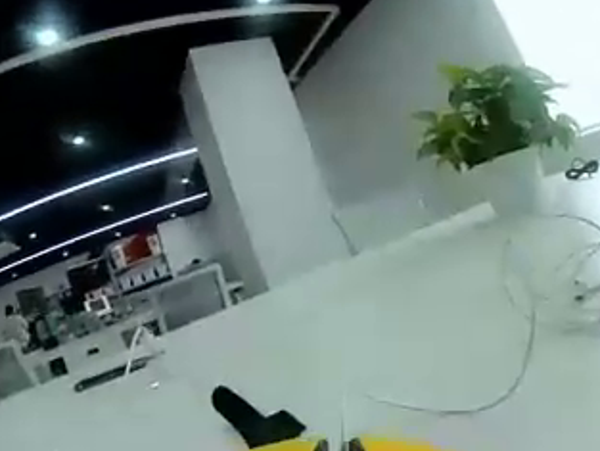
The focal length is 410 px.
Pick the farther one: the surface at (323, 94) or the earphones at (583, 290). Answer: surface at (323, 94)
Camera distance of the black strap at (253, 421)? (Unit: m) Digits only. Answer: 0.24
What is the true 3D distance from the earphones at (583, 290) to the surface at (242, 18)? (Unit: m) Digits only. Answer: 3.15
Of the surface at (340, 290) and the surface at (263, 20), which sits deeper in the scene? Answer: surface at (263, 20)
